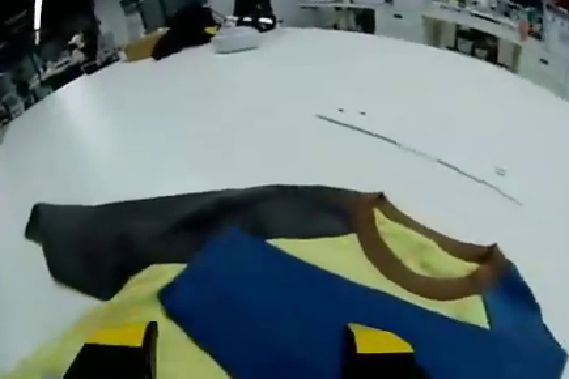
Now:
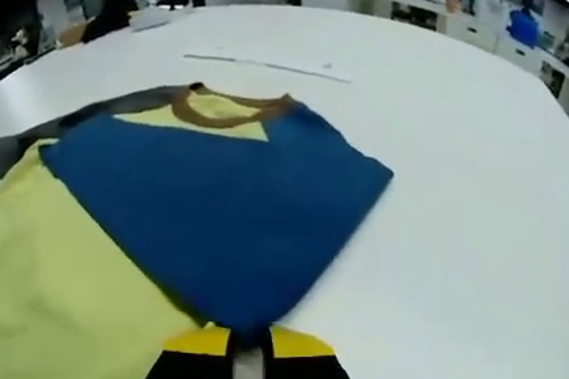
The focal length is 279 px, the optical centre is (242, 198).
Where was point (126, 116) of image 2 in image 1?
[291, 247]
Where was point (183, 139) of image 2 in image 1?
[404, 323]
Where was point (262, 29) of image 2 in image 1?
[387, 79]
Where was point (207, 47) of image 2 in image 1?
[340, 105]
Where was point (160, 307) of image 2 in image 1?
out of view
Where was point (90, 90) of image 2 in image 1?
[197, 154]
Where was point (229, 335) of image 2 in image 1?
out of view
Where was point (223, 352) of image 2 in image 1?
out of view
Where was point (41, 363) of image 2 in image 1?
out of view
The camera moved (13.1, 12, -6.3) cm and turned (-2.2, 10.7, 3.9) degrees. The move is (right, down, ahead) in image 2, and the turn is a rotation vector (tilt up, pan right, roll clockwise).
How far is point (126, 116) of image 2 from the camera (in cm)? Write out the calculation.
Same point in image 1: (291, 247)
Lens distortion: too large to triangulate
Depth by eye: about 28.3 cm
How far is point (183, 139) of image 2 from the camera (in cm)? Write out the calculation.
Same point in image 1: (404, 323)
Lens distortion: too large to triangulate
Depth by eye: about 22.9 cm
